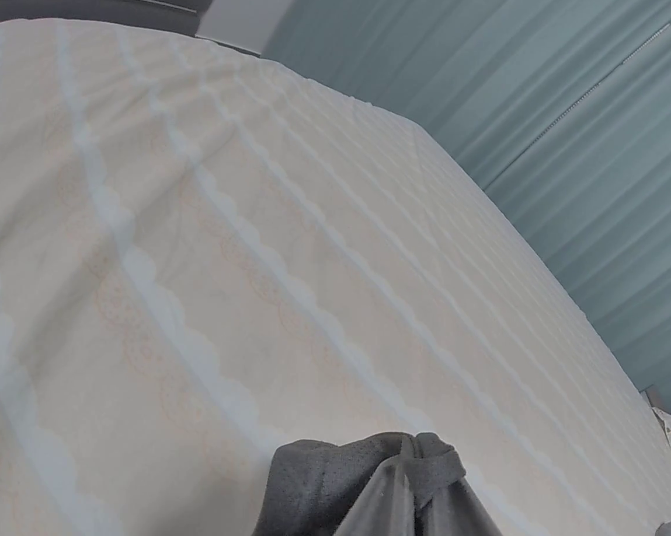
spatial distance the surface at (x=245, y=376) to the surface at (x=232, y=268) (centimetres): 6.6
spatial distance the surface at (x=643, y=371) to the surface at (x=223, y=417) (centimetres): 166.0
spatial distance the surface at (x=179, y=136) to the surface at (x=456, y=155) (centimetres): 124.6
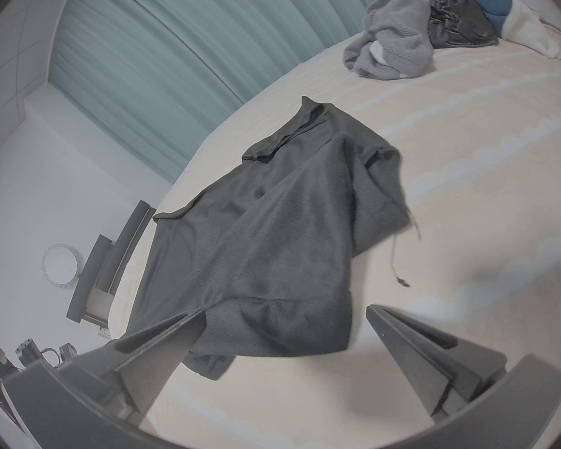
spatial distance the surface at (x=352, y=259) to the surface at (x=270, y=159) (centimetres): 18.9
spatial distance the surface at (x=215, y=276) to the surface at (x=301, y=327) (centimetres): 11.4
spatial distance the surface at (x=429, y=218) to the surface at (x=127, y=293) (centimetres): 71.8
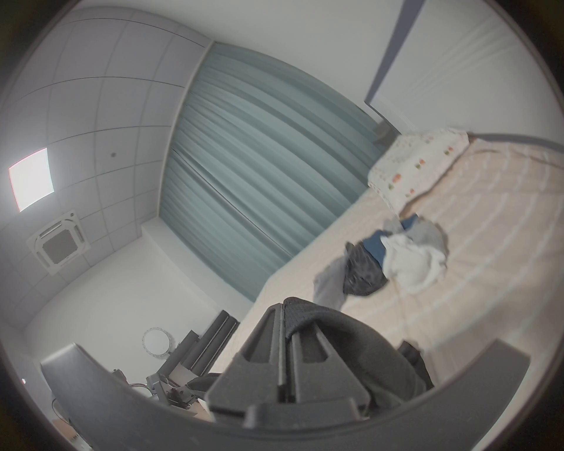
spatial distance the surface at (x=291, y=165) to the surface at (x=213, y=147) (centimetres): 104.7
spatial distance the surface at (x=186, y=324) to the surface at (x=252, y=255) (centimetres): 188.2
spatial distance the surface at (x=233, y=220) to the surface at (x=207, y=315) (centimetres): 198.8
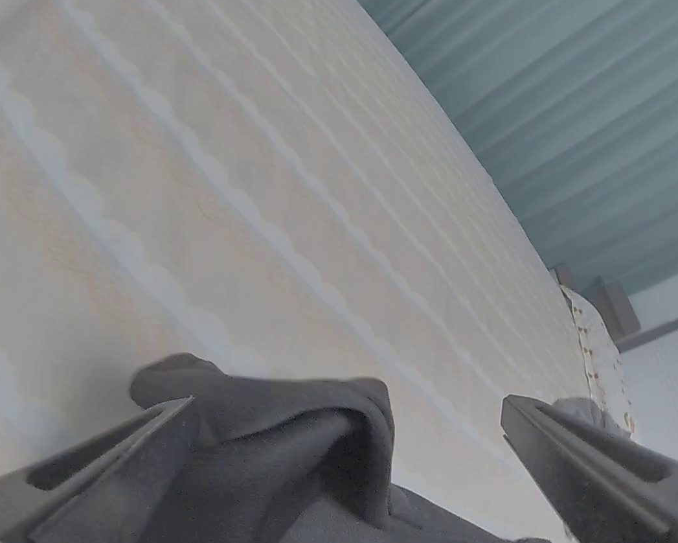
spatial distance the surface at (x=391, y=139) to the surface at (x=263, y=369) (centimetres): 37.9
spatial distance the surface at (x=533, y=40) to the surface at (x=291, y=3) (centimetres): 100.8
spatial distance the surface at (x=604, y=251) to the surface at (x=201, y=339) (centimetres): 179.0
